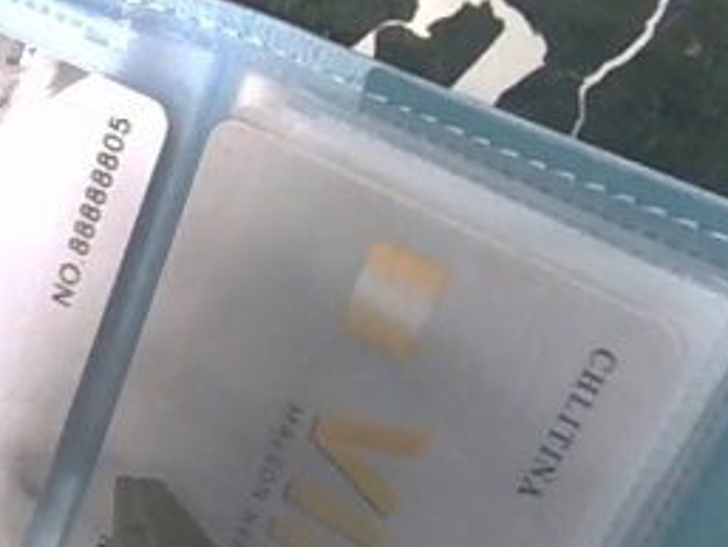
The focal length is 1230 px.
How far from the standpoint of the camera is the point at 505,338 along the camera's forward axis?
0.136 metres

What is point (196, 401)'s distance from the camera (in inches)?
5.77

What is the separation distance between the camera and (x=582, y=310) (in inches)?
5.23

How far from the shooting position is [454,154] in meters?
0.138

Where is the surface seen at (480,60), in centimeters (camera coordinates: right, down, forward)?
(1.1, -2.2, 13.9)

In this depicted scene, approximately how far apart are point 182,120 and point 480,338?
41 millimetres

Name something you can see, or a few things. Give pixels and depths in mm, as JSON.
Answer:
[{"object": "card", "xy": [403, 435], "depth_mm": 140}]

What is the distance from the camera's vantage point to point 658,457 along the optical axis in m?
0.135

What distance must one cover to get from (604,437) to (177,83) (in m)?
0.060

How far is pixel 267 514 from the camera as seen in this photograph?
14.6 cm

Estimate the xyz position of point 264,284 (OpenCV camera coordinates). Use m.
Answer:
(-0.012, 0.001, 0.142)

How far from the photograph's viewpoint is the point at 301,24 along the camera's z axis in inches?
5.64

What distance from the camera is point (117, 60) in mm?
144

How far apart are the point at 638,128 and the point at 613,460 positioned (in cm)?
3.4

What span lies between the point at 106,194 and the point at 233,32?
24mm
